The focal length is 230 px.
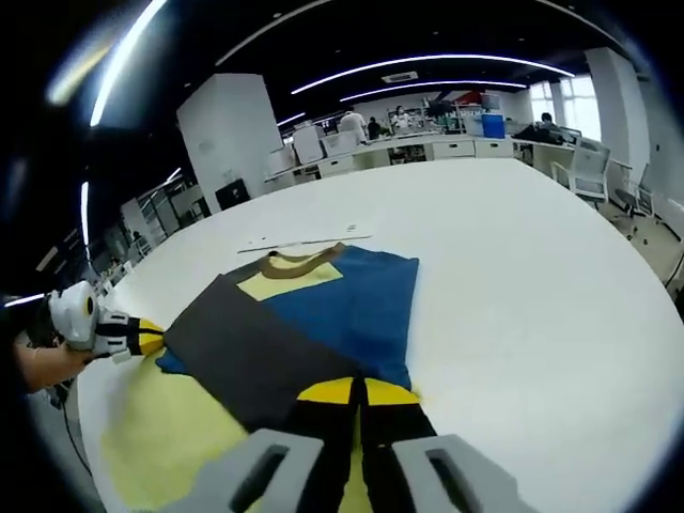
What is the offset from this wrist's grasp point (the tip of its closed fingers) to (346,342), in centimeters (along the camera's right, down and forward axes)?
(-1.6, -0.3, 4.0)

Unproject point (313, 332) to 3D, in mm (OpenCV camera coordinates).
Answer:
(-34, 50, 186)

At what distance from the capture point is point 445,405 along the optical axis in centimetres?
11.3

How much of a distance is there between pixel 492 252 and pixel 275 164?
8.485ft

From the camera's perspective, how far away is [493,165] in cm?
55.7

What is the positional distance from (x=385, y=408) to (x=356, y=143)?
2.57 m

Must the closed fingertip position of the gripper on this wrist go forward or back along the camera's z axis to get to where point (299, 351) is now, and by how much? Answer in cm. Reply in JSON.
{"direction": "forward", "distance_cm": 4.6}

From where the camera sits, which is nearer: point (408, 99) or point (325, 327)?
point (325, 327)

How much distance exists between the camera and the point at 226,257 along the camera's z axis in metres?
0.44

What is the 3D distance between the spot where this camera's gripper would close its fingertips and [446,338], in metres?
0.06

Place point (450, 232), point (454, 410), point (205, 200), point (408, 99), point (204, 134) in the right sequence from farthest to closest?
point (408, 99)
point (205, 200)
point (204, 134)
point (450, 232)
point (454, 410)

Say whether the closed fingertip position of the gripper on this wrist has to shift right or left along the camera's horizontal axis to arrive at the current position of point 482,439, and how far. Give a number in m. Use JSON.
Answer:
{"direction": "right", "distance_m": 0.061}

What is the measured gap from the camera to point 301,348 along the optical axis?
0.17 metres

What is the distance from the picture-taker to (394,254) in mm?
260

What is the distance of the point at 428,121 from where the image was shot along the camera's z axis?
4466mm

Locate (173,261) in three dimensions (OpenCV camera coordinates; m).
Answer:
(-0.643, -0.048, 0.618)

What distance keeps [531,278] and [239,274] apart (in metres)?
0.39

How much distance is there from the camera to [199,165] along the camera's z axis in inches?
92.04

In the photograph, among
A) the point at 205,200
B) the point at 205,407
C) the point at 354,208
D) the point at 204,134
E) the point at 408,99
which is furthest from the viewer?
the point at 408,99

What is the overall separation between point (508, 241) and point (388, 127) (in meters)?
5.85

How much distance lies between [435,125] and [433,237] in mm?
5781

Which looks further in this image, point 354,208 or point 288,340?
point 354,208

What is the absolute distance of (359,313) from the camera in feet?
0.62

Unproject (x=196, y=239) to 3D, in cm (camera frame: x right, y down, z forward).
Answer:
(-64.7, -14.3, 75.6)

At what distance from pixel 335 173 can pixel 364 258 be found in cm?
210.0

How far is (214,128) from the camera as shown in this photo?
203.8cm

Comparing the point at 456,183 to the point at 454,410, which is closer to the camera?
the point at 454,410
